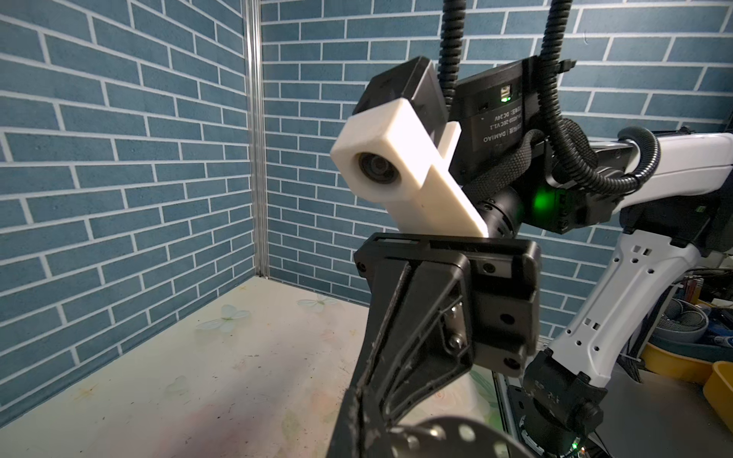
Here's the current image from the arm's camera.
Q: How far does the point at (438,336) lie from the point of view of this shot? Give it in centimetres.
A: About 12.4cm.
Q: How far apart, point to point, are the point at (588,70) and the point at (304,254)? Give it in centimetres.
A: About 79.4cm.
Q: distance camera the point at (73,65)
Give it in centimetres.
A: About 39.0cm.
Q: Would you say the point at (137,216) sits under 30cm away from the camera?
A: No.
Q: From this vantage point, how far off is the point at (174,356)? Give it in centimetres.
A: About 51.9cm.
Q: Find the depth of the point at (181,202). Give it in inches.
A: About 23.3in.
